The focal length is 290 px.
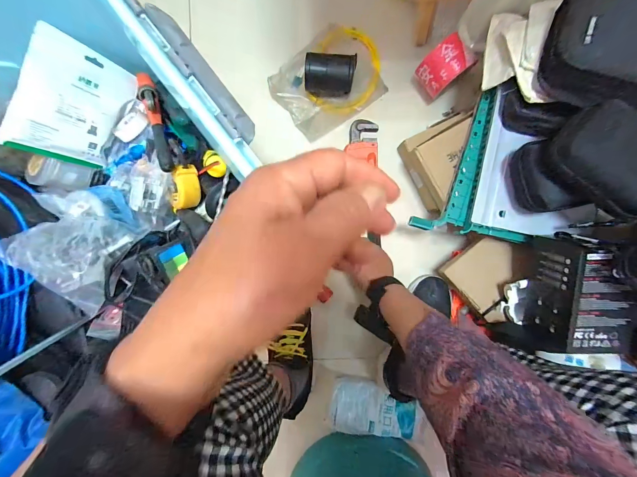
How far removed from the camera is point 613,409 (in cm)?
22.6

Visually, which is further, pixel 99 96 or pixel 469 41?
pixel 469 41

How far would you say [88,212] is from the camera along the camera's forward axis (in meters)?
0.453

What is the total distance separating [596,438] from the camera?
207 mm

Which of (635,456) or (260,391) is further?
(260,391)

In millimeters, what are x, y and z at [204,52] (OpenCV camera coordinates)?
(-302, -492, 778)

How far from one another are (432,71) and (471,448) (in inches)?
22.11

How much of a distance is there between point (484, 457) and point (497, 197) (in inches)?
14.25

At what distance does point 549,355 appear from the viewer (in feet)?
1.495

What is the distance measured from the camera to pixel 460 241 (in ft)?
1.933

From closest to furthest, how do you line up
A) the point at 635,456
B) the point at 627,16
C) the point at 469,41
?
the point at 635,456, the point at 627,16, the point at 469,41

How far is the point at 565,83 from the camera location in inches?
14.94

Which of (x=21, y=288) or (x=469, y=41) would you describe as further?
(x=469, y=41)

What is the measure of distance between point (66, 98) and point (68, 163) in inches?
3.92

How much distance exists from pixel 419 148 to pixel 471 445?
0.428 metres

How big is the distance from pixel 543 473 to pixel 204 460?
21.3 cm

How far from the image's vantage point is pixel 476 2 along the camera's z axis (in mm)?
512

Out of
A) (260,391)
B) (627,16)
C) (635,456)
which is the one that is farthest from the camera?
(627,16)

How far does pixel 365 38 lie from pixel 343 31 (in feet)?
0.167

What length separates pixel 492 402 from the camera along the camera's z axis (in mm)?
242

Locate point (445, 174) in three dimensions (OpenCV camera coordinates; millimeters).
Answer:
(218, -111, 507)

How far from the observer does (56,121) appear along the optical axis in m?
0.406

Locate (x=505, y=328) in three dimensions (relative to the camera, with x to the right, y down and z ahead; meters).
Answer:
(0.315, 0.152, 0.496)
